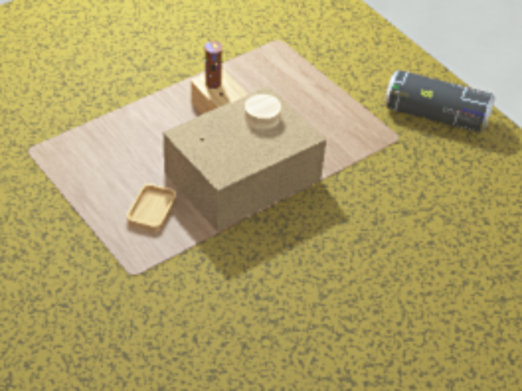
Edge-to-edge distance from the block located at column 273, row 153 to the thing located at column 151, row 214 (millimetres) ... 11 millimetres
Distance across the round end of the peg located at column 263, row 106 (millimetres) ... 44 millimetres
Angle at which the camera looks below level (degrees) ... 45 degrees
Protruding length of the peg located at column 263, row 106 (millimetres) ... 19 millimetres
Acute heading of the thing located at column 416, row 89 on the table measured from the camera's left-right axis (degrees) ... 21 degrees
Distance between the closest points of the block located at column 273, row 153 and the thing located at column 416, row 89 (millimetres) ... 148 millimetres
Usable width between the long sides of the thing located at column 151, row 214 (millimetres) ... 40 millimetres
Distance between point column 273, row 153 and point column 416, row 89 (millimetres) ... 243 millimetres
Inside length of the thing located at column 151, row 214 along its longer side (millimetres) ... 61 millimetres
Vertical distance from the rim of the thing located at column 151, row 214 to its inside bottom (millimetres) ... 8 millimetres
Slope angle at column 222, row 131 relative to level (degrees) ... 0 degrees
